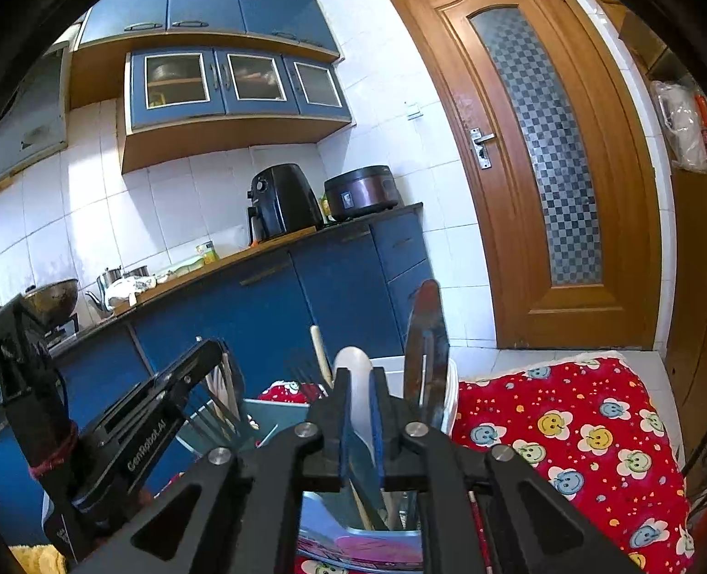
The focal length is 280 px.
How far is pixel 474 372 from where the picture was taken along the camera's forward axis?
118.0 centimetres

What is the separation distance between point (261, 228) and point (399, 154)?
75.1 cm

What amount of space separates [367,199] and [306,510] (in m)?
1.139

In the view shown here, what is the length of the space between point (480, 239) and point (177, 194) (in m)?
1.324

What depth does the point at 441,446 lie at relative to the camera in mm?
69

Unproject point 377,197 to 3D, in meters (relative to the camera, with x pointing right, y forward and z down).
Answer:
(0.100, 1.133, -0.373)

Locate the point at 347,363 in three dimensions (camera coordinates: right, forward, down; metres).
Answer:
(-0.003, 0.146, 0.041)

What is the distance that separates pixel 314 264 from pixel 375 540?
0.765m

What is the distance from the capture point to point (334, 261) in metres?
0.887

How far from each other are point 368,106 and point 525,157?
2.649 feet

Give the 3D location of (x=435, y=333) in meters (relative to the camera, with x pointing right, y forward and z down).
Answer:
(0.038, 0.127, 0.022)

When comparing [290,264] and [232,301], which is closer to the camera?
[232,301]

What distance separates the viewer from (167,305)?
1.654 feet

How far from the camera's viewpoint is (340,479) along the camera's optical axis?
0.211 ft

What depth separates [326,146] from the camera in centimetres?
148.4

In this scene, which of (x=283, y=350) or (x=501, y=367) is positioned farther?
(x=501, y=367)

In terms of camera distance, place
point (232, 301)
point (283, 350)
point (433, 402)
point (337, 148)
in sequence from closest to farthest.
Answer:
point (433, 402) → point (232, 301) → point (283, 350) → point (337, 148)

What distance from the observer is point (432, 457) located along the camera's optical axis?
0.212 ft

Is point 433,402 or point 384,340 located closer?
point 433,402

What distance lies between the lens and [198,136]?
0.844 meters

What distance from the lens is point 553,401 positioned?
0.228 m

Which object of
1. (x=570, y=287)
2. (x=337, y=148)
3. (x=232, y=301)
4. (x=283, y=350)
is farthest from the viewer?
(x=337, y=148)

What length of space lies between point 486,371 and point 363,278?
73.3cm
